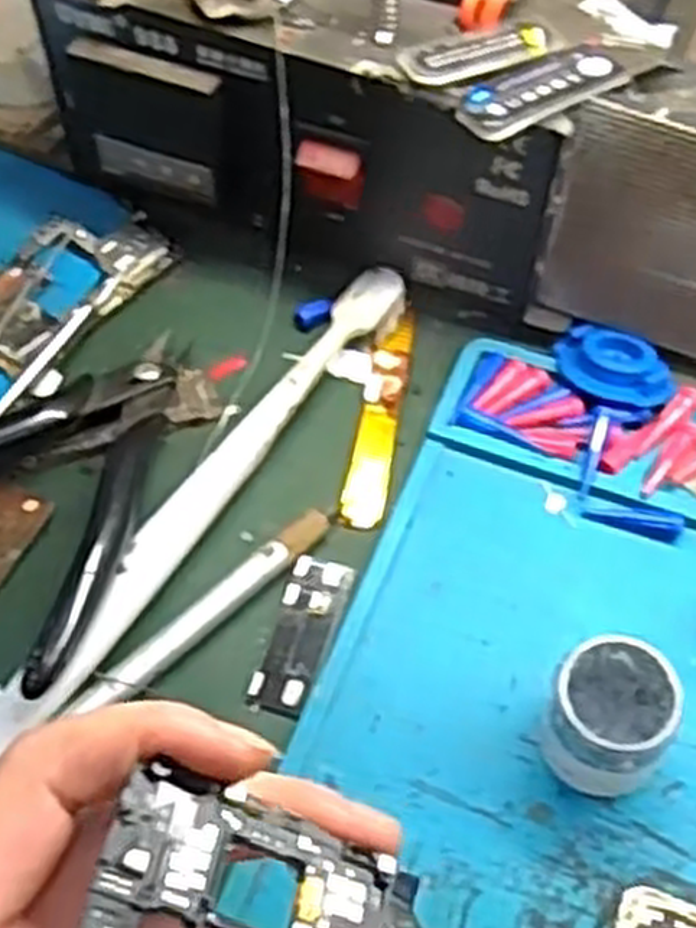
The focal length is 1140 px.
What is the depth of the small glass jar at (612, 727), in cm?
27.5
